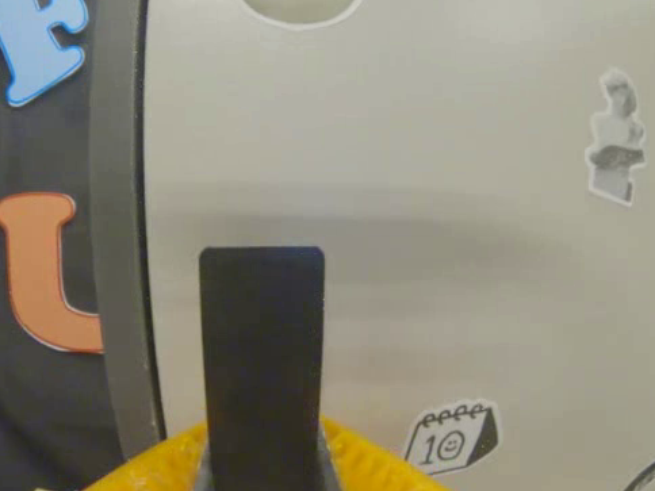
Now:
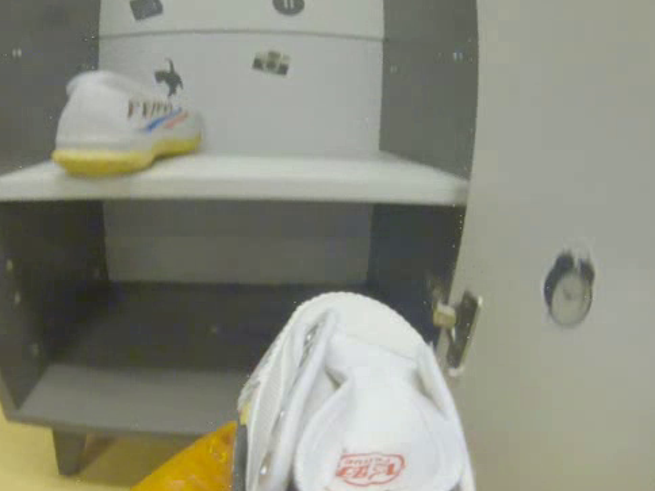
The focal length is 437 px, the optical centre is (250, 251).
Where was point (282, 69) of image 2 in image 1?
hidden
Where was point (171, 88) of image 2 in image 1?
hidden
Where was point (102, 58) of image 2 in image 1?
hidden
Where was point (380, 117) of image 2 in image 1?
hidden
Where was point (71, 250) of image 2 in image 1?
out of view
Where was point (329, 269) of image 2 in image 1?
hidden
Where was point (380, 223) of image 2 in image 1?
hidden
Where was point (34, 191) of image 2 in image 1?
out of view
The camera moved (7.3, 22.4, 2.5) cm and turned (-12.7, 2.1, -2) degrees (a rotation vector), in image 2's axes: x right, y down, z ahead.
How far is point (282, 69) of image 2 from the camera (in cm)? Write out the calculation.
Same point in image 1: hidden, so can't triangulate
Estimated depth ≈ 46.9 cm
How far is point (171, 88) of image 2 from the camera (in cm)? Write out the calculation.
Same point in image 1: hidden, so can't triangulate
Estimated depth ≈ 47.2 cm
